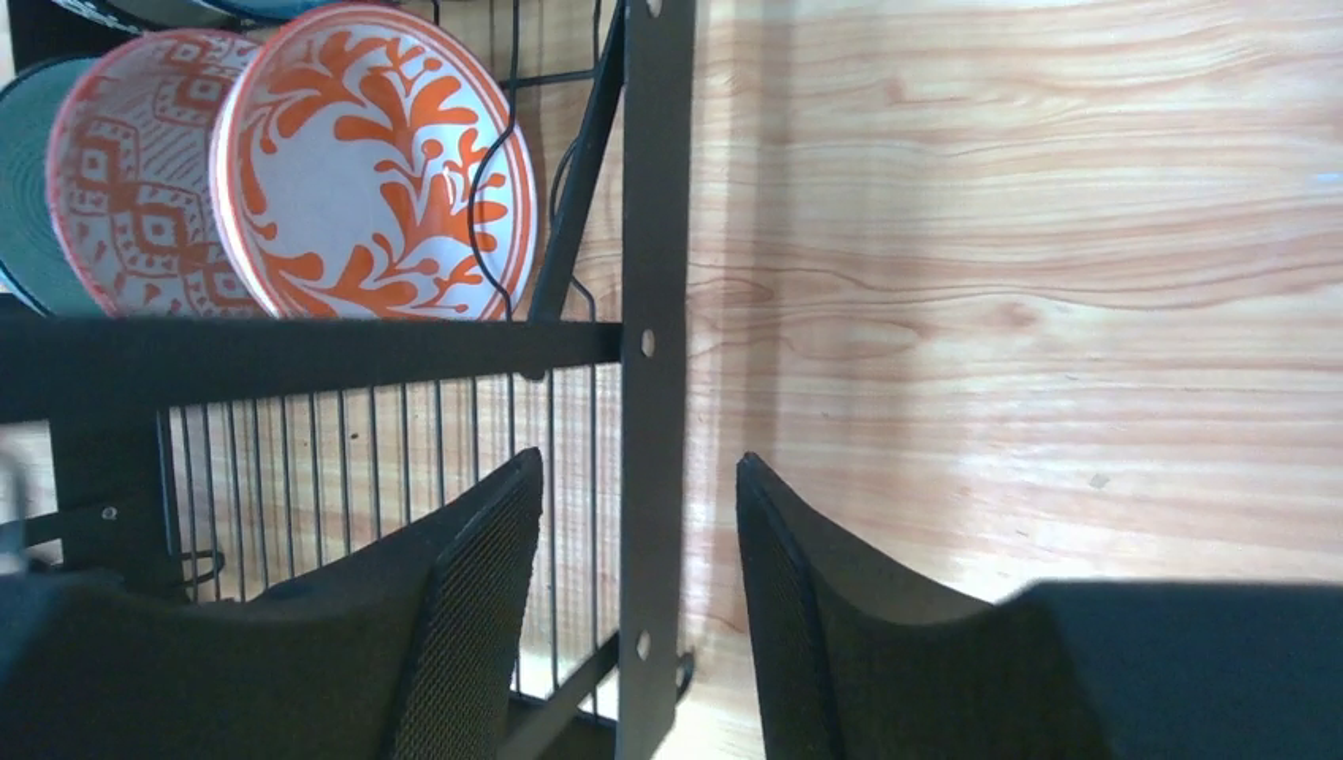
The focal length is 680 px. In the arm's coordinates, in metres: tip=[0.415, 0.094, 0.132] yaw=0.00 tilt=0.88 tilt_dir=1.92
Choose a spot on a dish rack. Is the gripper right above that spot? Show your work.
Dish rack: at (263, 439)
Going straight down, the gripper lands at: (763, 414)
Gap right in the picture ~ -0.264 m
Gap up in the picture ~ -0.025 m
Picture right, in the arm's axes = (cos(yaw), sin(yaw)) = (cos(0.00), sin(0.00)) = (1.000, 0.000)
Picture up, in the arm's axes = (-sin(yaw), cos(yaw)) = (0.000, 1.000)
Move = gap right * picture right + gap up * picture up = -0.264 * (1.000, 0.000) + (-0.025) * (0.000, 1.000) = (-0.264, -0.025) m
New position = tip + move = (0.415, 0.094) + (-0.264, -0.025) = (0.151, 0.069) m
Length of the move = sqrt((-0.264)**2 + (-0.025)**2) = 0.265 m
Lined up (within 0.02 m)? 0.265 >= 0.02, so no
